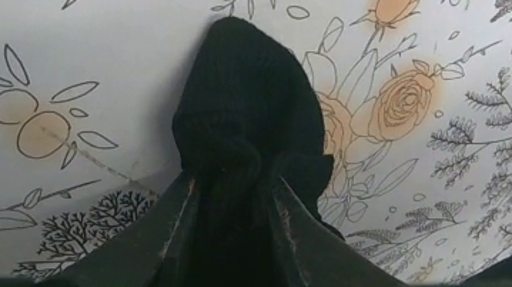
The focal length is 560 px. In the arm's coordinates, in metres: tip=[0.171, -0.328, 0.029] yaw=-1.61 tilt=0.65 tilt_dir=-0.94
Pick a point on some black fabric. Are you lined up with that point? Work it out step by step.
Black fabric: at (246, 123)
Where the gripper would land, going straight down: (211, 165)
Gap right in the image: about 0.002 m
Gap up in the image: about 0.020 m
Image right, in the arm's axes = (cos(yaw), sin(yaw)) = (cos(-1.61), sin(-1.61)) = (-0.039, -0.999)
Image up, in the arm's axes = (-sin(yaw), cos(yaw)) = (0.999, -0.039)
Move = gap right * image right + gap up * image up = 0.002 * (-0.039, -0.999) + 0.020 * (0.999, -0.039) = (0.020, -0.003) m
Goal = tip + move = (0.171, -0.328) + (0.020, -0.003) = (0.191, -0.331) m
Length of the move = sqrt(0.020^2 + (-0.003)^2) = 0.02022 m
Lined up (within 0.02 m)? 0.02022 >= 0.02, so no
